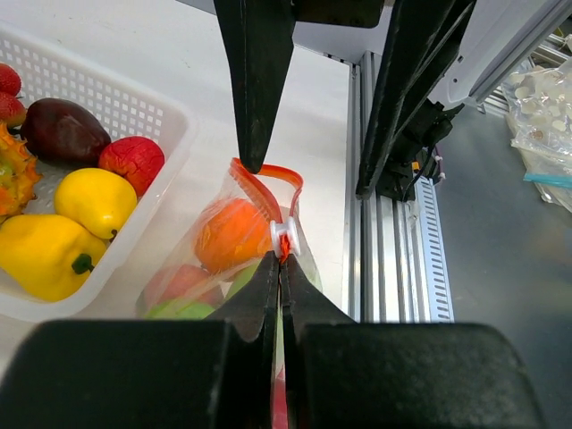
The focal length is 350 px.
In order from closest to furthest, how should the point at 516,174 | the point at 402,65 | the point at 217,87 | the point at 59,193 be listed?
1. the point at 402,65
2. the point at 59,193
3. the point at 217,87
4. the point at 516,174

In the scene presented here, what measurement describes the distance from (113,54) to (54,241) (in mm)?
370

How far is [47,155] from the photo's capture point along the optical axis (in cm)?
36.6

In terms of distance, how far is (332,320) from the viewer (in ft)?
0.257

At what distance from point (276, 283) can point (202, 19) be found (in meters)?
0.698

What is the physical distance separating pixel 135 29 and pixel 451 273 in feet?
2.137

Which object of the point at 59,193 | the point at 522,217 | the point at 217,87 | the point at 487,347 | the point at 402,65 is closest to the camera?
the point at 487,347

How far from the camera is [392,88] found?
0.110m

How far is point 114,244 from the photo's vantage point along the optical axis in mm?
294

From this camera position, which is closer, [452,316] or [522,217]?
[452,316]

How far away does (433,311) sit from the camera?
48.4 cm

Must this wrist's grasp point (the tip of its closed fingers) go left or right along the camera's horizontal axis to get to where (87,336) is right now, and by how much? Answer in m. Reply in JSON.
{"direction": "left", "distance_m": 0.017}

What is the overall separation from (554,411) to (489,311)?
139 millimetres

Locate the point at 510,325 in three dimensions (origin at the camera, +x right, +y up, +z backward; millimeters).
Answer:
(332, -160, -511)

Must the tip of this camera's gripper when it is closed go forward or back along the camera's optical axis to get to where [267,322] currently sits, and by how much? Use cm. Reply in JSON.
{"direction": "back", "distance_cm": 7.0}

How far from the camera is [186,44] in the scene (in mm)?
606

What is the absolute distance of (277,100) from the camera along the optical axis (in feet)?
0.506

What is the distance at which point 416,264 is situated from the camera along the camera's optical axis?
1.697 ft

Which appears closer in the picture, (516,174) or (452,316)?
(452,316)

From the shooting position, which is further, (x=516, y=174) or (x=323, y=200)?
(x=516, y=174)

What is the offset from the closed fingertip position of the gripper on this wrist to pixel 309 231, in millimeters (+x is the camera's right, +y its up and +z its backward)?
(33, 0, -338)

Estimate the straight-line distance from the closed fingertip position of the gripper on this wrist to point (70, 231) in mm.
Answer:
255

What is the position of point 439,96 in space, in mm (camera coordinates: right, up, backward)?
(208, 167, -474)

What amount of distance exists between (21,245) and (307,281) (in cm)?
29.7

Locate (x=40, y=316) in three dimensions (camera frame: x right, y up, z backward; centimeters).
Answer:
(-17.8, -7.2, -24.9)

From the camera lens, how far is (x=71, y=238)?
1.024ft

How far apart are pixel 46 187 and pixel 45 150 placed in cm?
4.6
